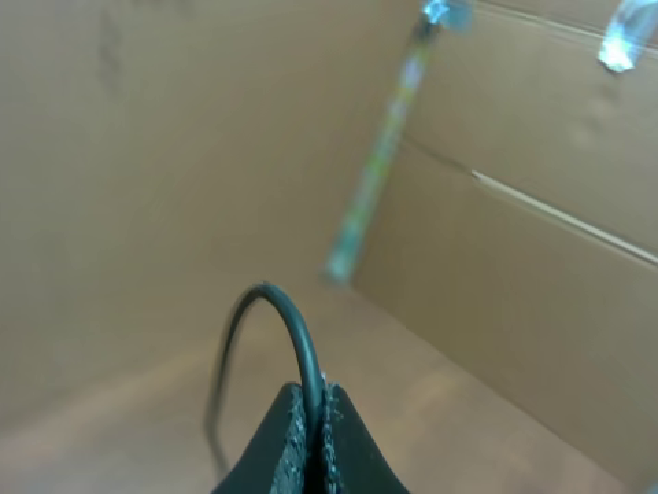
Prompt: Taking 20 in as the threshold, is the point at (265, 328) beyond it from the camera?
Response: Yes

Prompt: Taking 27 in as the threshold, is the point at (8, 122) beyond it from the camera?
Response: No

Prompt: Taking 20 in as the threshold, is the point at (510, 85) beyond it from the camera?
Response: Yes

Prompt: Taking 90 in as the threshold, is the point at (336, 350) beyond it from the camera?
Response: No

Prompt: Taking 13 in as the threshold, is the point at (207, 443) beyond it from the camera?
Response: Yes

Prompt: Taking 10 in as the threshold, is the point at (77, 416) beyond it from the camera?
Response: Yes

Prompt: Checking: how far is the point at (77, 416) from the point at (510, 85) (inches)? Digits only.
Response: 39.0

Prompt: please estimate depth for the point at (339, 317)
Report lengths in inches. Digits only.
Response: 44.5

